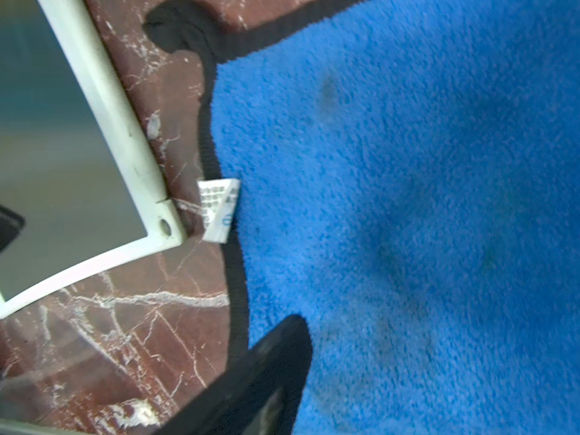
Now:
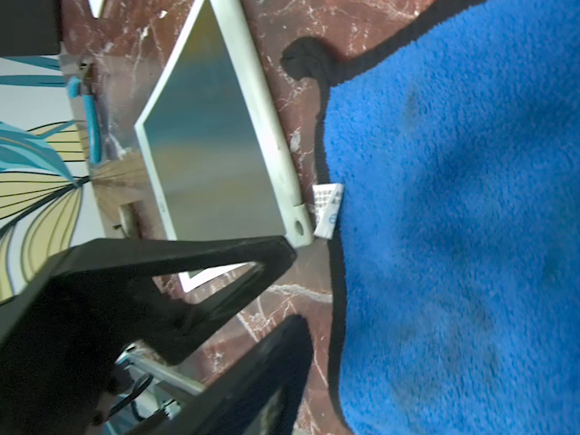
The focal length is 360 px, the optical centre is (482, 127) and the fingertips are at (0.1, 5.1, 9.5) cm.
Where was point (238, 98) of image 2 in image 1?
[66, 71]
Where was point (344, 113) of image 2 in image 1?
[239, 97]
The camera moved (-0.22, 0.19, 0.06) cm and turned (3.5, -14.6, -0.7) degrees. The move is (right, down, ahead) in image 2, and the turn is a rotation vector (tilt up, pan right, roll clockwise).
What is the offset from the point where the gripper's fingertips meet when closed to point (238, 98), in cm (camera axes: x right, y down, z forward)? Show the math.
Match in image 1: (66, 71)
Lens distortion: small
With the camera's turn undone = (66, 71) rotated by (-3.5, 14.6, 0.7) degrees = (237, 99)
Shift in x = 237 - 238 = -1 px, too small to triangulate
Depth by eye ≈ 20.9 cm
Right of the camera = (x - centre x) * depth / focal length = (238 - 482) * 20.9 / 360 = -14.2 cm
Down from the camera = (y - centre y) * depth / focal length = (98 - 127) * 20.9 / 360 = -1.7 cm
Offset = (right, down, depth) - fingertips = (-14.2, -1.7, 20.9) - (0.1, 5.1, 9.5) = (-14.3, -6.8, 11.4) cm
Between the fingers? no
